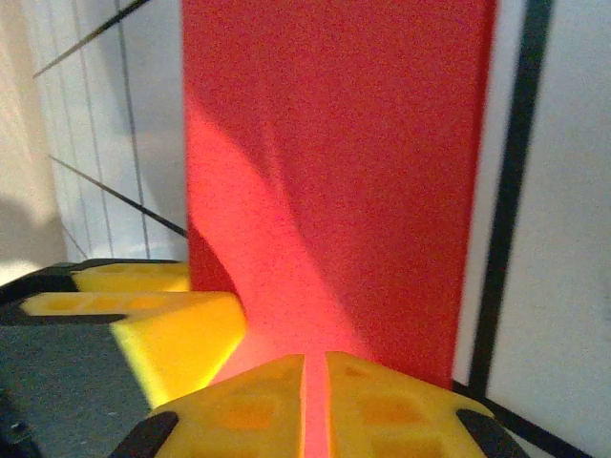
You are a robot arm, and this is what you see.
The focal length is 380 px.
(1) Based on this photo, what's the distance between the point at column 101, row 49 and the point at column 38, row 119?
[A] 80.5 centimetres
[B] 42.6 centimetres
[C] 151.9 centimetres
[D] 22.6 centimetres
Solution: [B] 42.6 centimetres
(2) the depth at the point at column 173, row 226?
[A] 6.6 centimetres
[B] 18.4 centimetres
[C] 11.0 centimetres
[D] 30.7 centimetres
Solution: [B] 18.4 centimetres
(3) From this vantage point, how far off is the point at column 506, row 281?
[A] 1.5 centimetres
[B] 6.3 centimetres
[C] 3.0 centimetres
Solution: [B] 6.3 centimetres
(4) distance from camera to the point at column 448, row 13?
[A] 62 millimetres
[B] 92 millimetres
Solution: [A] 62 millimetres
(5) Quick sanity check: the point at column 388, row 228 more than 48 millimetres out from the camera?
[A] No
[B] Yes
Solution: [B] Yes
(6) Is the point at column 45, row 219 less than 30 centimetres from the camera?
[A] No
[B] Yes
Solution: [A] No
